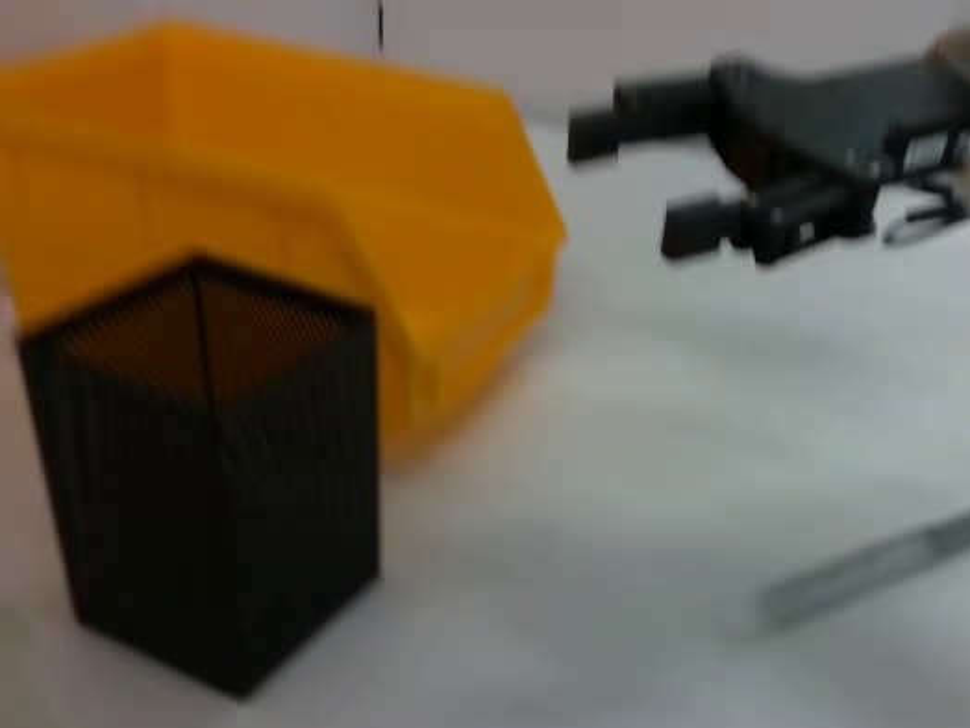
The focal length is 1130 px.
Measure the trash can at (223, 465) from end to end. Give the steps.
Physical size ≈ 13.2 cm
Edges: (182, 265), (267, 675)
Size in pixels = √((267 - 182)² + (675 - 265)²) = 419 px
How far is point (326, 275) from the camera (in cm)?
41.3
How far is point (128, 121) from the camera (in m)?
0.532
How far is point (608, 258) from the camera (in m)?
0.647
